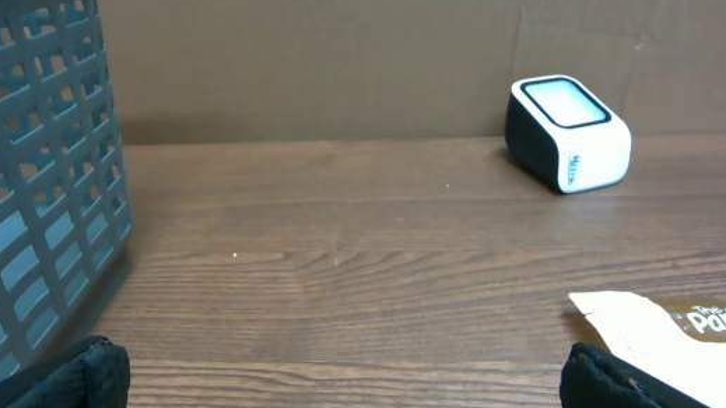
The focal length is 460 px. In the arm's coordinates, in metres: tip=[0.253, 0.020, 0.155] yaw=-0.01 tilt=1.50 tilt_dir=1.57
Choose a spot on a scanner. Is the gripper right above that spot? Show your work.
Scanner: at (567, 132)
Going straight down, the gripper lands: below the picture
Error right in the picture ≈ 0.221 m
Error up in the picture ≈ 0.359 m
Picture right, in the arm's axes = (cos(yaw), sin(yaw)) = (cos(-0.01), sin(-0.01)) = (1.000, -0.010)
Picture up, in the arm's axes = (-sin(yaw), cos(yaw)) = (0.010, 1.000)
Move = error right · picture right + error up · picture up = 0.221 · (1.000, -0.010) + 0.359 · (0.010, 1.000) = (0.225, 0.357) m
New position = tip + move = (0.253, 0.020) + (0.225, 0.357) = (0.478, 0.377) m
Length of the move = √(0.225² + 0.357²) = 0.422 m
Lined up (within 0.02 m)? 0.422 ≥ 0.02, so no
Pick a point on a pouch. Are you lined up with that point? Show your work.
Pouch: at (693, 334)
Going straight down, the gripper lands: below the picture
Error right in the picture ≈ 0.203 m
Error up in the picture ≈ 0.124 m
Picture right, in the arm's axes = (cos(yaw), sin(yaw)) = (cos(-0.01), sin(-0.01)) = (1.000, -0.010)
Picture up, in the arm's axes = (-sin(yaw), cos(yaw)) = (0.010, 1.000)
Move = error right · picture right + error up · picture up = 0.203 · (1.000, -0.010) + 0.124 · (0.010, 1.000) = (0.204, 0.122) m
New position = tip + move = (0.253, 0.020) + (0.204, 0.122) = (0.457, 0.142) m
Length of the move = √(0.204² + 0.122²) = 0.238 m
Lined up (within 0.02 m)? 0.238 ≥ 0.02, so no
